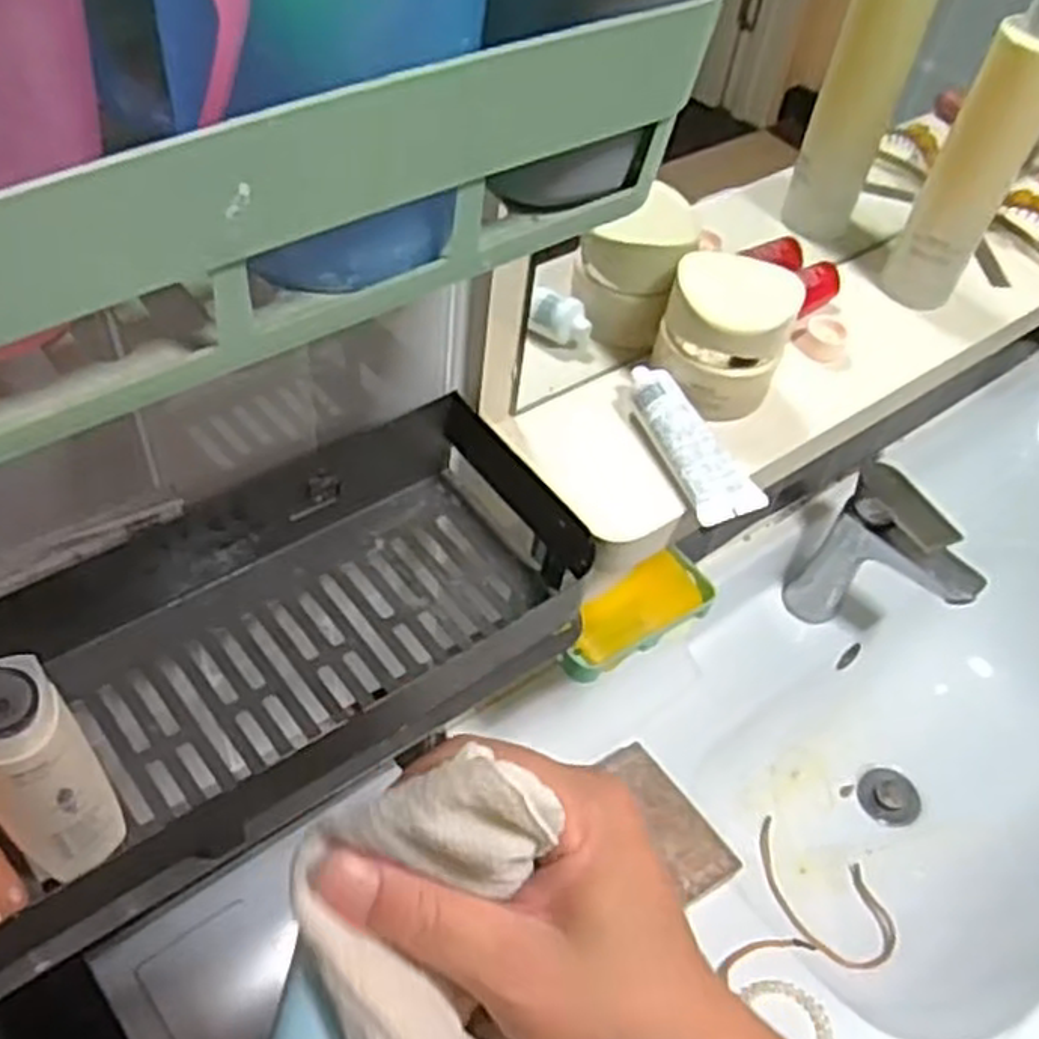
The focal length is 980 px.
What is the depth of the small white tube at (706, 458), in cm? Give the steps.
Endpoints: (632, 370), (749, 515)
Real span ≈ 9.2 cm
Span in the image = √((749 − 632)² + (515 − 370)²) = 186 px
Distance from the camera = focal length × real span / span in the image = 980 × 9.2 / 186 = 48.5 cm
